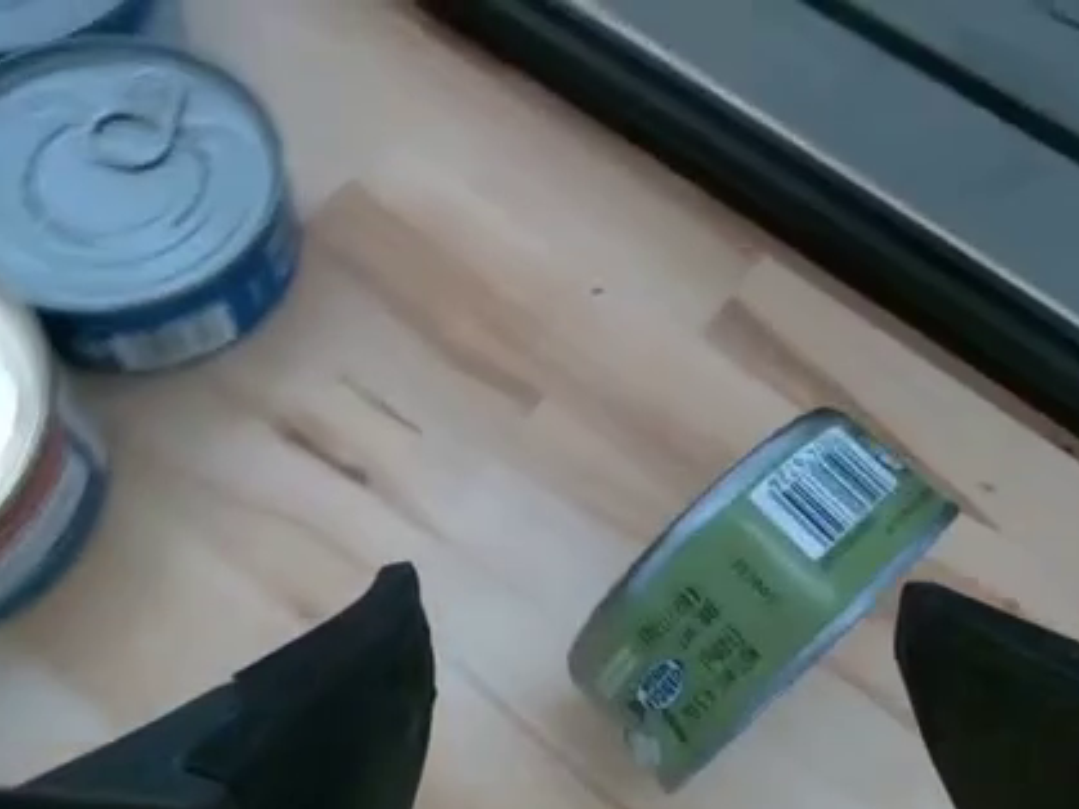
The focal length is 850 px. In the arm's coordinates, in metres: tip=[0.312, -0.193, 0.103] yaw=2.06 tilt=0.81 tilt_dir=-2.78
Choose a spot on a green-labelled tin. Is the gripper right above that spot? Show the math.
Green-labelled tin: at (755, 591)
Going straight down, the gripper lands at: (624, 684)
Error right in the image ≈ 0.020 m
Error up in the image ≈ 0.013 m
Image right, in the arm's axes = (cos(yaw), sin(yaw)) = (cos(2.06), sin(2.06)) = (-0.470, 0.883)
Image up, in the arm's axes = (-sin(yaw), cos(yaw)) = (-0.883, -0.470)
Move = error right × image right + error up × image up = 0.020 × (-0.470, 0.883) + 0.013 × (-0.883, -0.470) = (-0.021, 0.012) m
Target = tip + move = (0.312, -0.193) + (-0.021, 0.012) = (0.291, -0.181) m
Length of the move = √((-0.021)² + 0.012²) = 0.024 m
Lined up (within 0.02 m)? 0.024 ≥ 0.02, so no
